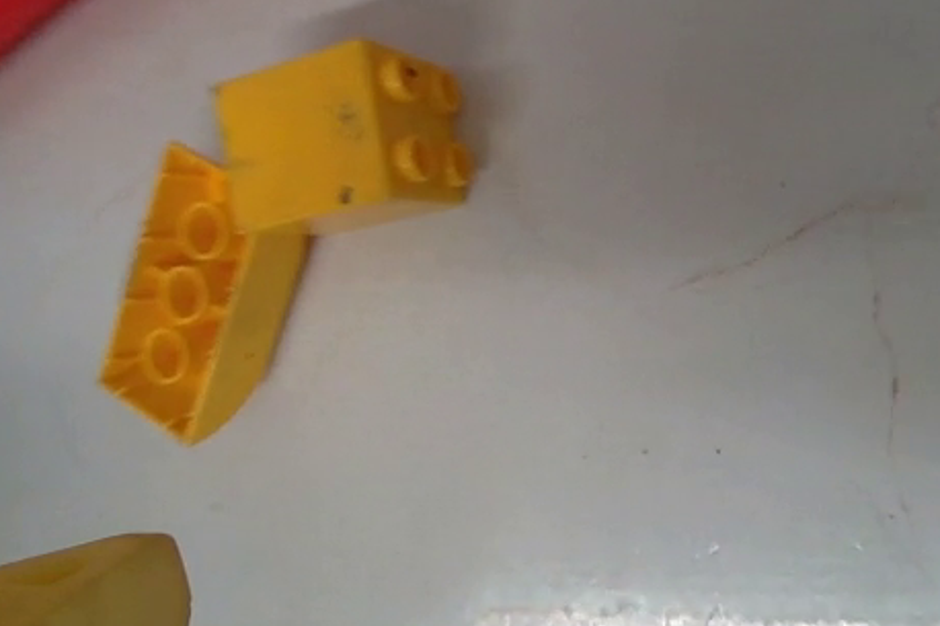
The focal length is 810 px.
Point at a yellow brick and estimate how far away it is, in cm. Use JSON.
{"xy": [339, 136], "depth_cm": 15.6}
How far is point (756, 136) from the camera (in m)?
0.16
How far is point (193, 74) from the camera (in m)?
0.21
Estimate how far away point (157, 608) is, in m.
0.09
